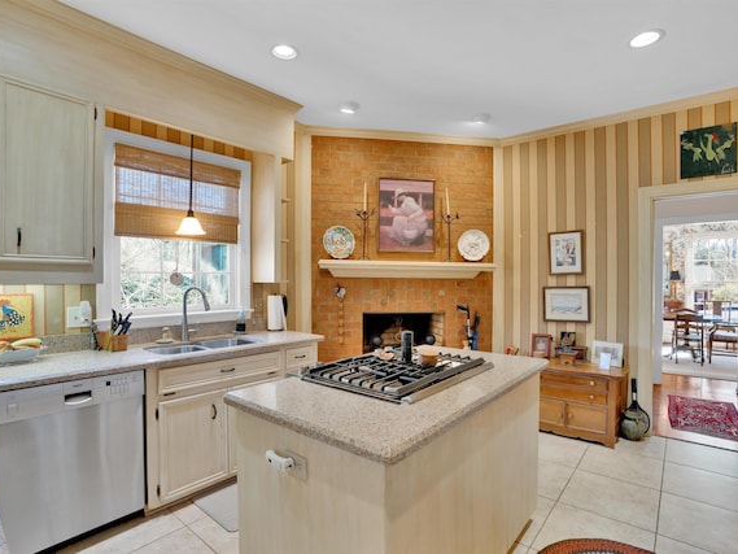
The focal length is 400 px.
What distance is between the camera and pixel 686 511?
2332 mm

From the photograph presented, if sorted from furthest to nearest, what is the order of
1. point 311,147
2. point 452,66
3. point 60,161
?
1. point 311,147
2. point 452,66
3. point 60,161

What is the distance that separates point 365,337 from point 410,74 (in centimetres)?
254

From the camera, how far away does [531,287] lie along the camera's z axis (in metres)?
4.10

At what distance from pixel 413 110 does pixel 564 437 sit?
10.5ft

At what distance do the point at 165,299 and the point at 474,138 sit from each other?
132 inches

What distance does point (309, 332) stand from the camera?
3837 mm

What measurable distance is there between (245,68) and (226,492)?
2.88 meters

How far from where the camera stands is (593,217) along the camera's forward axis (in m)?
3.76

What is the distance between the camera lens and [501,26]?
7.67 feet

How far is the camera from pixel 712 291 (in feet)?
28.1

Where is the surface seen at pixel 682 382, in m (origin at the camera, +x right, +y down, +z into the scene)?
(4.22, 1.41, 5.20)

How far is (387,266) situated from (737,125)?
10.1ft

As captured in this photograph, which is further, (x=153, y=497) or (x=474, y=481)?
(x=153, y=497)

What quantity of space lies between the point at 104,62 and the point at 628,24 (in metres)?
3.09

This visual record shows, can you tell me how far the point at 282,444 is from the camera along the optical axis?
140 centimetres

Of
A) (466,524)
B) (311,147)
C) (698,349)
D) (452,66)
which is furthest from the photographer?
(698,349)

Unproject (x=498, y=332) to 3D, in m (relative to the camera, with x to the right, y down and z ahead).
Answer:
(1.41, 0.60, 4.25)

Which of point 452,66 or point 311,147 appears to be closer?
point 452,66

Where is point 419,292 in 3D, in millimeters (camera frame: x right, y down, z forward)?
(533, 162, 4119)

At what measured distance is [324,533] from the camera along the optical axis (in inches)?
50.4

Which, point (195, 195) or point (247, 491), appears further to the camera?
point (195, 195)

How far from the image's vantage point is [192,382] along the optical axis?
243cm
